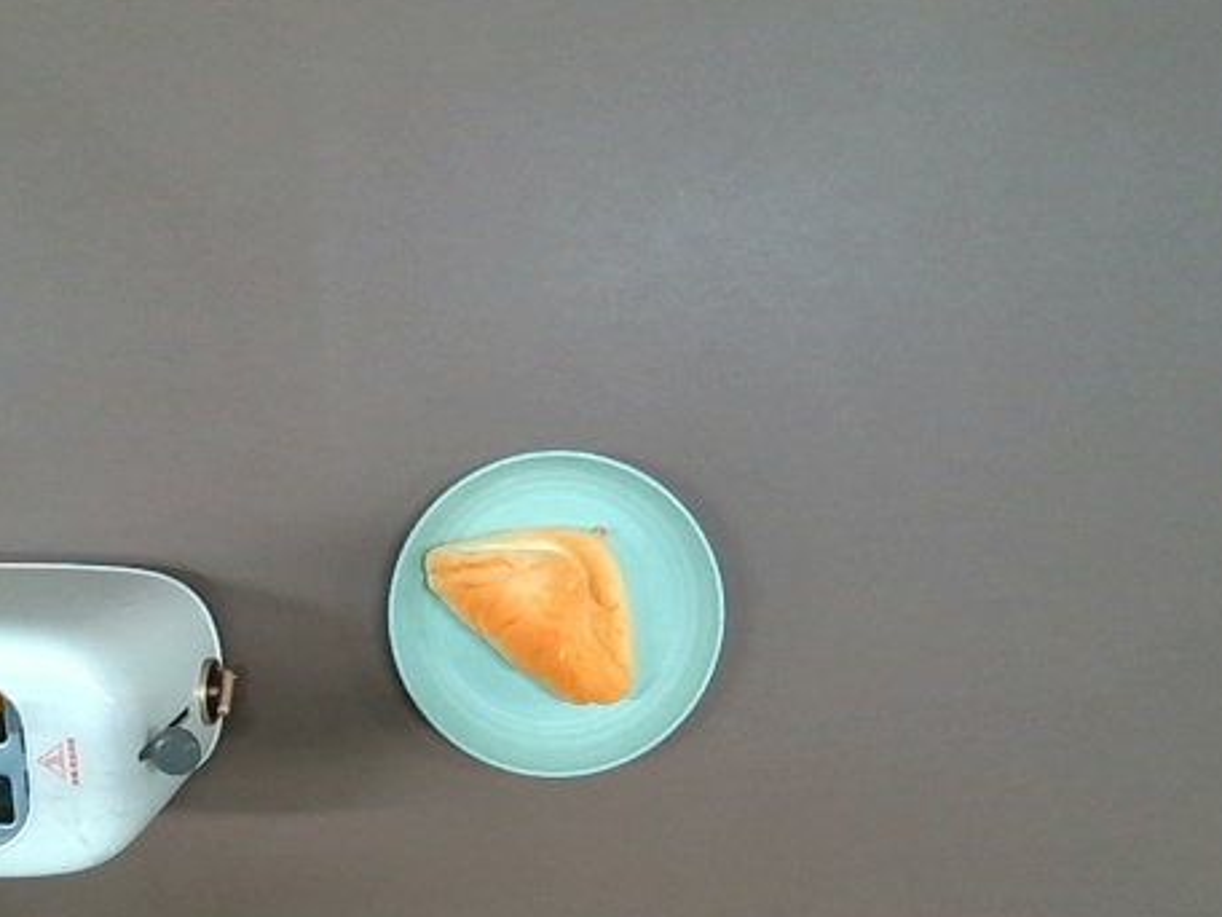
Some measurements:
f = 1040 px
As the camera sees it, on which side, right or left, is the golden triangular pastry free to be touched without a sideways swipe also catching the small grey toaster button at (178, 749)?
=> Right.
Suppose you tipped the photo onto its side so its top edge faced right. Which of the small grey toaster button at (178, 749) or the golden triangular pastry would sit nearer the left edge?
=> The small grey toaster button.
In the picture, if the golden triangular pastry slid a little to the right, would the sideways gap between the golden triangular pastry and the cream-white rounded two-slot toaster widen?
=> Yes.
If someone blew on the cream-white rounded two-slot toaster from the side facing away from the middle of the photo, which way would it drift in the image, left or right?
=> Right.
